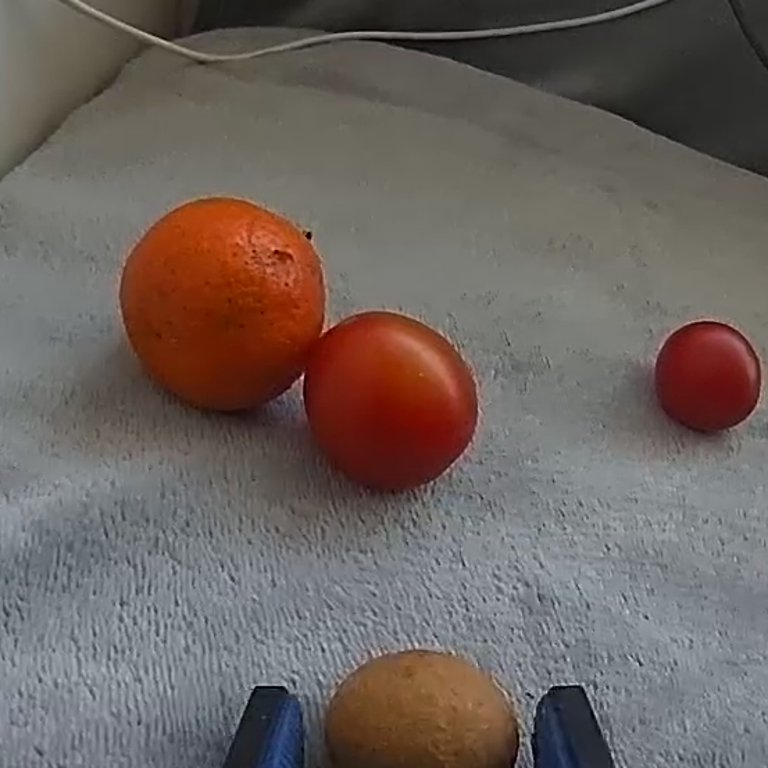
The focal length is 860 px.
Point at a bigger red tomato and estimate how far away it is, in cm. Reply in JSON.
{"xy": [385, 379], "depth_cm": 14.7}
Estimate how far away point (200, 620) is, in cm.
13.4
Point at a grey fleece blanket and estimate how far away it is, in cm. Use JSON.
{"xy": [7, 593], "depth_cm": 12.7}
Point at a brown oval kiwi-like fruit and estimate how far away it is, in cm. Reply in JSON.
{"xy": [424, 736], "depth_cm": 11.1}
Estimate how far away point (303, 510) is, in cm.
15.3
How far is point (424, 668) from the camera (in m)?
0.117
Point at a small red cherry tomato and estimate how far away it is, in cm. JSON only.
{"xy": [710, 367], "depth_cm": 18.3}
